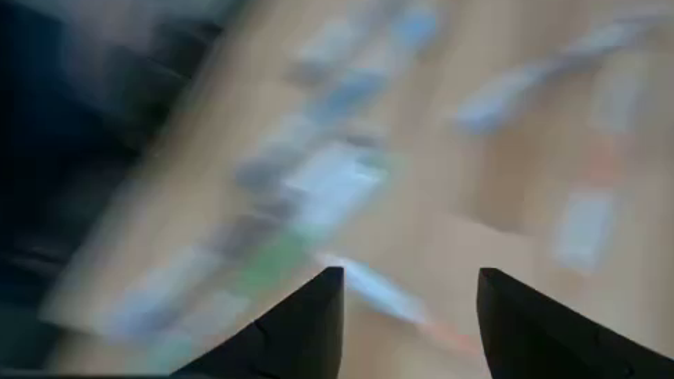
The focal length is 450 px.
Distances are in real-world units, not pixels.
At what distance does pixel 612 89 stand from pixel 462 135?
125mm

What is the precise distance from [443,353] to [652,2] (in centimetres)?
33.6

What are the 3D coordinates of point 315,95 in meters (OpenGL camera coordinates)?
(-0.014, 0.064, -0.311)

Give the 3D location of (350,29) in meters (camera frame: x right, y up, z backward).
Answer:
(0.010, 0.116, -0.334)

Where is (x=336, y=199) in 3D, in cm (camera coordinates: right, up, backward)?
(0.0, -0.6, -28.0)

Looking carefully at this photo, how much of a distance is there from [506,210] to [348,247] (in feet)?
0.34

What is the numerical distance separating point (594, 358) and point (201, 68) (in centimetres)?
30.5

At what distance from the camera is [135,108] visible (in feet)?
0.84

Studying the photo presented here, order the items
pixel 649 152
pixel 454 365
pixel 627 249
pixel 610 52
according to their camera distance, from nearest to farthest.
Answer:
pixel 454 365 → pixel 627 249 → pixel 649 152 → pixel 610 52

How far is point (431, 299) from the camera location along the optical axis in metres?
0.26

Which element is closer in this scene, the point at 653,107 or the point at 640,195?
the point at 640,195

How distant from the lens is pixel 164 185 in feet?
0.92

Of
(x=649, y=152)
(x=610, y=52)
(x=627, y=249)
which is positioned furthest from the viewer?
(x=610, y=52)

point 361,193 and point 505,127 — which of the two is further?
point 505,127

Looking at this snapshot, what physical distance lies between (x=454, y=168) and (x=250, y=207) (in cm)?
13.2

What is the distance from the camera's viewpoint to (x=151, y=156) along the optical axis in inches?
11.25

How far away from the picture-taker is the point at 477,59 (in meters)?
0.33

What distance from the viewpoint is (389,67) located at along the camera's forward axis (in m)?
0.32

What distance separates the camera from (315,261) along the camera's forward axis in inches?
10.40

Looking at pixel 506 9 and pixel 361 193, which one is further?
pixel 506 9

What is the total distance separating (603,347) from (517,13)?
0.34 m

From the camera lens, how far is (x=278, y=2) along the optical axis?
0.34 meters

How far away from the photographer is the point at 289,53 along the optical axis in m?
0.32
